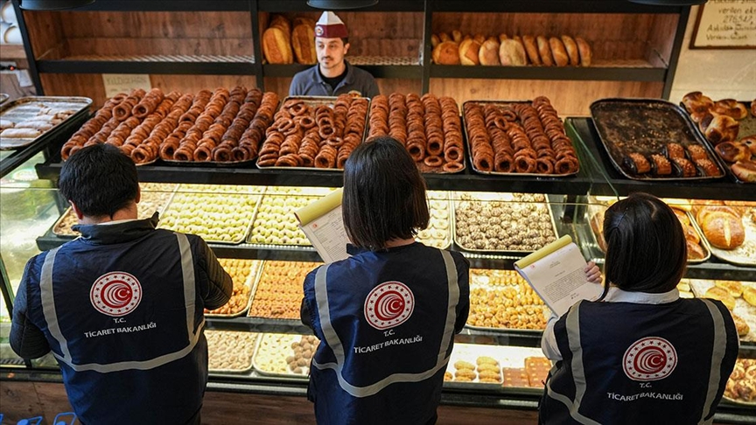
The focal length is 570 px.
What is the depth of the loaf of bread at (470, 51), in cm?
480.3
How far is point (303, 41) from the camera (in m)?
4.977
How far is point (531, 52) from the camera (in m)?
4.801
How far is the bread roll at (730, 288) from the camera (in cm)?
304.5
